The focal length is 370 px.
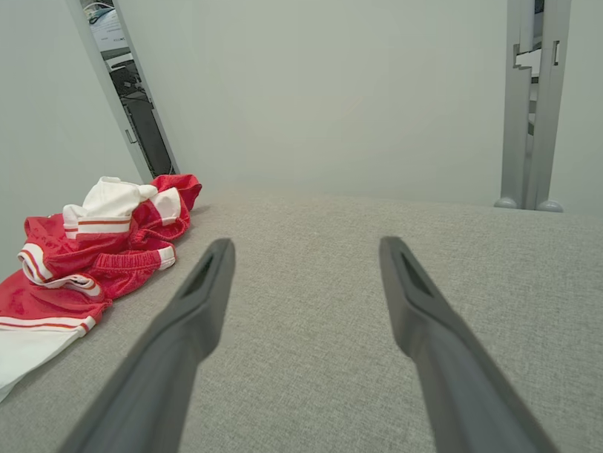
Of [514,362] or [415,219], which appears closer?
[514,362]

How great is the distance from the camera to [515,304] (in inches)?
10.55

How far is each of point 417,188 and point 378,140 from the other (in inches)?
4.96

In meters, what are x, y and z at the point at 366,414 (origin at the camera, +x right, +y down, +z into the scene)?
(0.039, 0.112, 0.221)

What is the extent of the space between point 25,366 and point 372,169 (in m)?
0.67

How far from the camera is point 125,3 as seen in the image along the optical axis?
0.97 meters

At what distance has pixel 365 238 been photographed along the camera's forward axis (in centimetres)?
39.1

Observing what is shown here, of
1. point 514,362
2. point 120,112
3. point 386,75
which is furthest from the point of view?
point 120,112

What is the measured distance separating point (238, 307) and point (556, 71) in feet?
1.88

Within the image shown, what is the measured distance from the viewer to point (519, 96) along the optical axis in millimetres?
582

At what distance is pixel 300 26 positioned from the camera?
2.386ft

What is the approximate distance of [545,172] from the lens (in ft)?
2.01

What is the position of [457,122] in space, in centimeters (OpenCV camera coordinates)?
(27.9, -18.6, 65.3)

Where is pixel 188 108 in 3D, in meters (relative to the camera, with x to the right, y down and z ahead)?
(-0.320, -0.337, 1.030)

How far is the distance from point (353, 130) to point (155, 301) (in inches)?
21.84

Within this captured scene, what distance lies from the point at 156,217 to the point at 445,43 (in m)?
0.53

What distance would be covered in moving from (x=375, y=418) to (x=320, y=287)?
13.1 cm

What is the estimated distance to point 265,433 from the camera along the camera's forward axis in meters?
0.23

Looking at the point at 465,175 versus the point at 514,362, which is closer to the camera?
the point at 514,362

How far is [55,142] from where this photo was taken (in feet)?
2.53

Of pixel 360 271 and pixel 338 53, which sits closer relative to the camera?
pixel 360 271

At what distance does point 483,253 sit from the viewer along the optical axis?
0.33m

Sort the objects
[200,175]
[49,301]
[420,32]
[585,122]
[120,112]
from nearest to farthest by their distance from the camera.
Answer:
[49,301]
[585,122]
[420,32]
[120,112]
[200,175]
